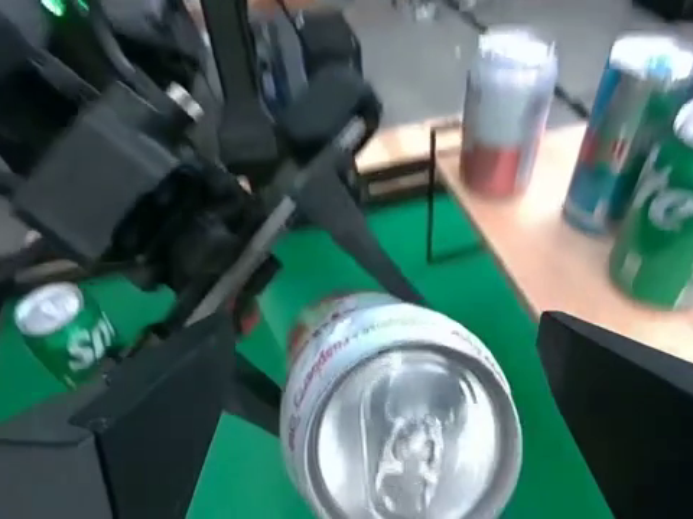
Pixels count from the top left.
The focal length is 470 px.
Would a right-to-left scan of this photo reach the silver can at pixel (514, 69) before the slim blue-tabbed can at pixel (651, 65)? No.
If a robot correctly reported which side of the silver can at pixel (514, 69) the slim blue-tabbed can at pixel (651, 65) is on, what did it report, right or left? Right.
